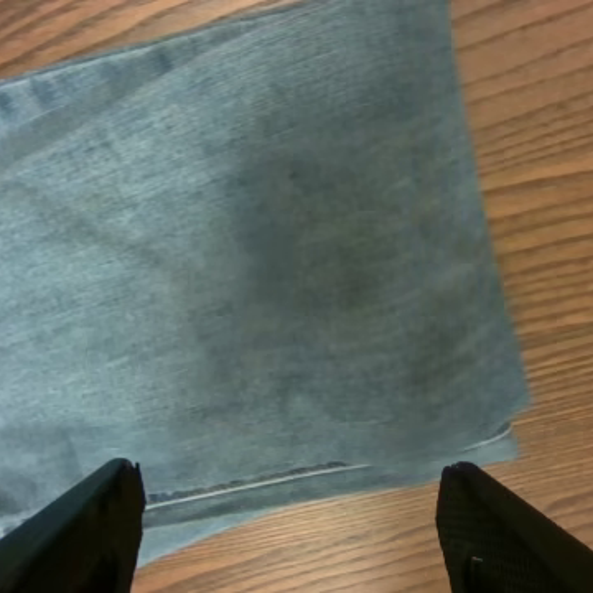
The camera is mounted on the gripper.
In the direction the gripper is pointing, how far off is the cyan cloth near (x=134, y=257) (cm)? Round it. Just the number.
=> 14
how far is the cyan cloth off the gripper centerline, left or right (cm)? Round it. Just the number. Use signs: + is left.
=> 7
